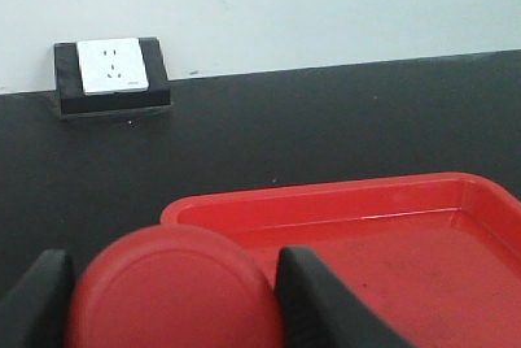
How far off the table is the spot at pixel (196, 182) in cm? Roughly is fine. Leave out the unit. 0
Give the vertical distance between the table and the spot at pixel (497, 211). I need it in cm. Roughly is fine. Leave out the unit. 2
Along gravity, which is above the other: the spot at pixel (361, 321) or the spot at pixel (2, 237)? spot at pixel (361, 321)
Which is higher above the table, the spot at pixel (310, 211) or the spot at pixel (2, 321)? spot at pixel (2, 321)
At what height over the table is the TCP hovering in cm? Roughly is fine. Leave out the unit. 27
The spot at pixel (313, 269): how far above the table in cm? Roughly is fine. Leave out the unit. 29
